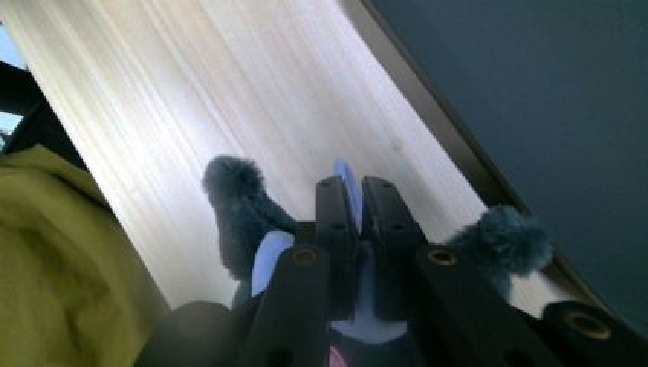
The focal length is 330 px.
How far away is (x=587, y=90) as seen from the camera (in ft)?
0.430

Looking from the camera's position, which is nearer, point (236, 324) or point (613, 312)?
point (236, 324)

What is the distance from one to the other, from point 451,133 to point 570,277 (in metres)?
0.078

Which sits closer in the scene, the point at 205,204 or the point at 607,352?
the point at 607,352

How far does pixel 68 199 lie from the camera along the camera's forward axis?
0.261m

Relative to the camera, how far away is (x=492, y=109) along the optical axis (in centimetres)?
13.9

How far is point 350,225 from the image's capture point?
83 mm

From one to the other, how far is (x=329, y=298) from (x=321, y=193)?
1.46 inches

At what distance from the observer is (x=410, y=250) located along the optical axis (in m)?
0.075

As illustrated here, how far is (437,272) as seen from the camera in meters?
0.065

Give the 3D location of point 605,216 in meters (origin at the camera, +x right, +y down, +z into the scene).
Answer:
(0.115, 0.014, 0.134)

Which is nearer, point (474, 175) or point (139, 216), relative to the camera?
point (474, 175)

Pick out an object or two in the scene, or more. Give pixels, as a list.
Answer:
- fuzzy grey ear (237, 208)

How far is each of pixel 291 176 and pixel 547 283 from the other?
0.124 meters

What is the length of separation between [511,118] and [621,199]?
5.3 cm

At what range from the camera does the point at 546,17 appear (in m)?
0.132

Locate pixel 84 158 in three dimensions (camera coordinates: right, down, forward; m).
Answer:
(-0.136, -0.014, 0.188)

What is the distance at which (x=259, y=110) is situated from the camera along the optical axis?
163 millimetres
